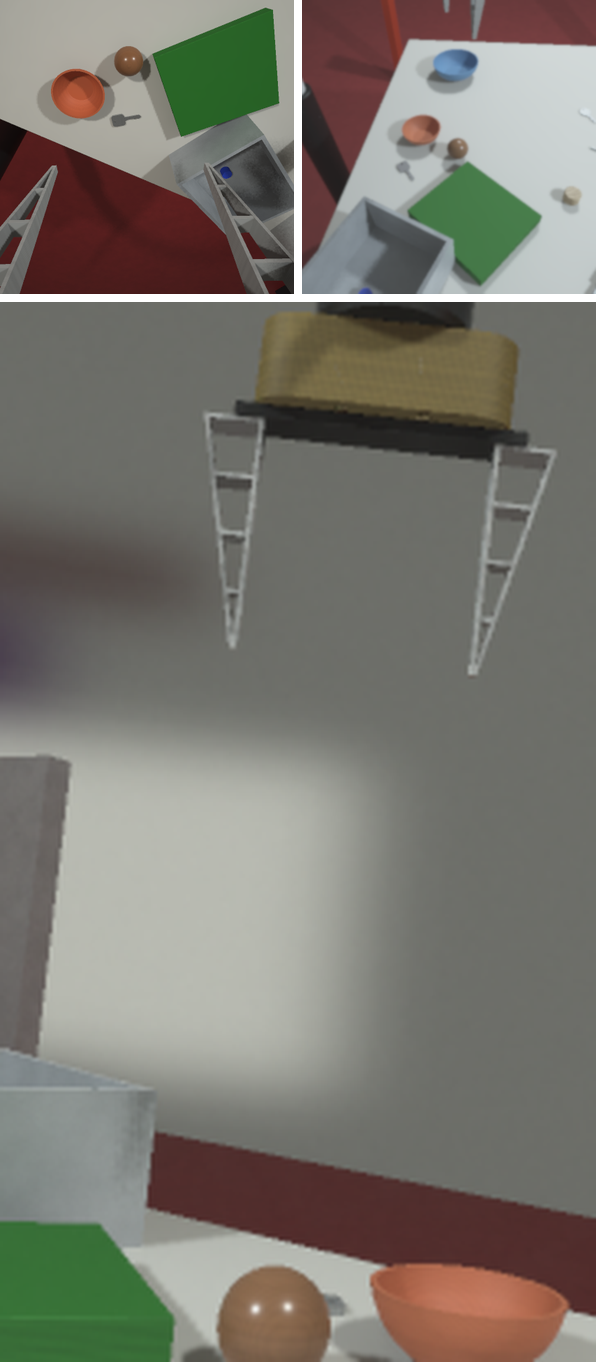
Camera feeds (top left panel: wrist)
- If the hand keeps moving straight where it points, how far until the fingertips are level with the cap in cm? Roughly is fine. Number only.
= 28
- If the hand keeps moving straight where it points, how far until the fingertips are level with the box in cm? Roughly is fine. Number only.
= 27
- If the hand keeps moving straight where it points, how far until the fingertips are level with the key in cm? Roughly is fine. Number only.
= 29
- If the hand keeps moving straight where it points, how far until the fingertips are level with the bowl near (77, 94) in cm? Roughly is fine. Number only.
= 29
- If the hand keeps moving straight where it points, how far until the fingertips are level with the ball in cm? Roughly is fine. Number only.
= 25
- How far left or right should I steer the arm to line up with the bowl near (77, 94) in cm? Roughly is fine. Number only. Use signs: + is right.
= -9
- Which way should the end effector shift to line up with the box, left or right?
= right
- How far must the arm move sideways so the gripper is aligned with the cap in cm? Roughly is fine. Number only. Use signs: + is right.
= 20
